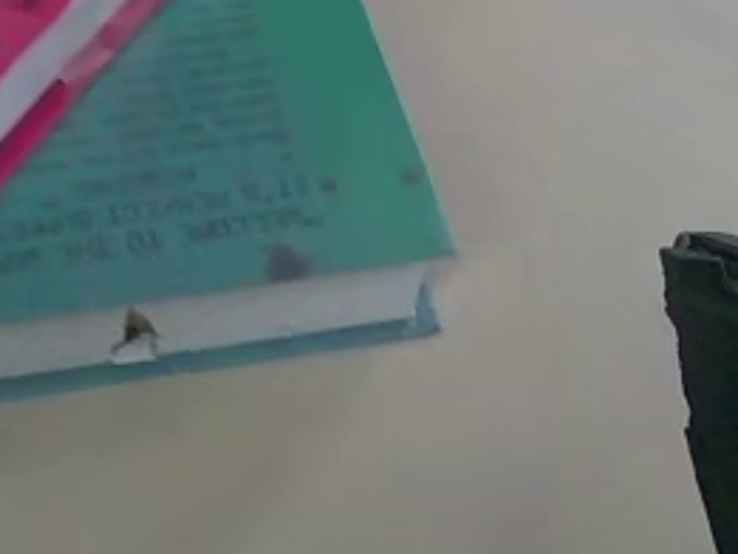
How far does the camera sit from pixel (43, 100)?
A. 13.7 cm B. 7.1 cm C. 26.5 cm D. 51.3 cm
C.
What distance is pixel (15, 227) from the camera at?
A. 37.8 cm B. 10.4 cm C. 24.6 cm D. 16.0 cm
C.
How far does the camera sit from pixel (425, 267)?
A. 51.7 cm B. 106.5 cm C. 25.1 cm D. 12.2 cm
C.
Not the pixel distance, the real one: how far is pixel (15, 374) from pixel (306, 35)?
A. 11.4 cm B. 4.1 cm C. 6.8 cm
A.
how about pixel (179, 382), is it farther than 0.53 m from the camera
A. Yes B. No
B.
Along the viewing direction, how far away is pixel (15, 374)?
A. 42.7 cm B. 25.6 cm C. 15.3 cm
B.
